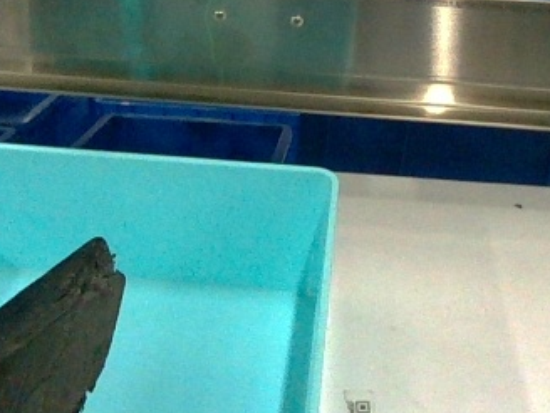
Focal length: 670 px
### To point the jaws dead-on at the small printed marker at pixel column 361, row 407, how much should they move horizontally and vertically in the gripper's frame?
Right 3 mm, then down 270 mm

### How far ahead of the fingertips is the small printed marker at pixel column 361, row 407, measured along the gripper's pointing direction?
Approx. 170 mm

